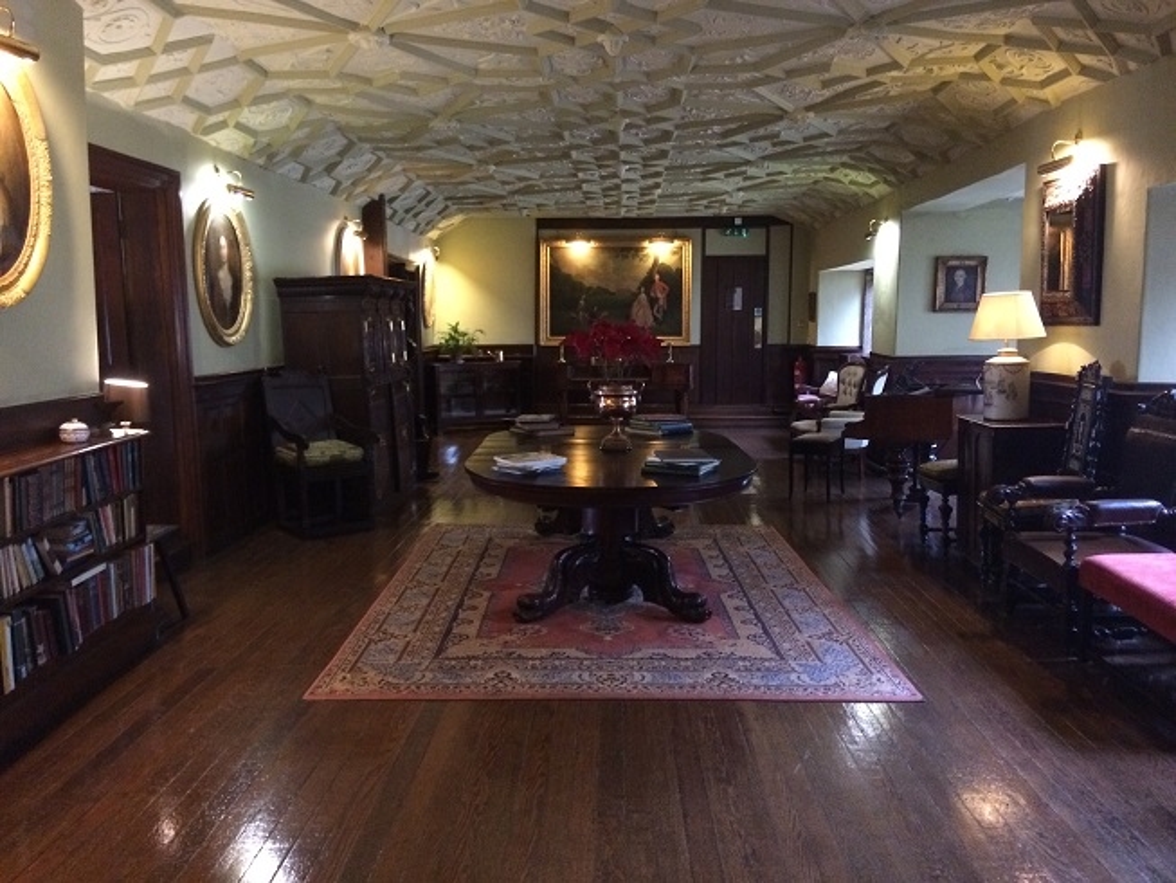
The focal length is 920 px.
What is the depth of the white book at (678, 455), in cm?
436.3
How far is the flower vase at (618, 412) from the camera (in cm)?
460.2
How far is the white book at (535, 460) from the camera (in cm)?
413.3
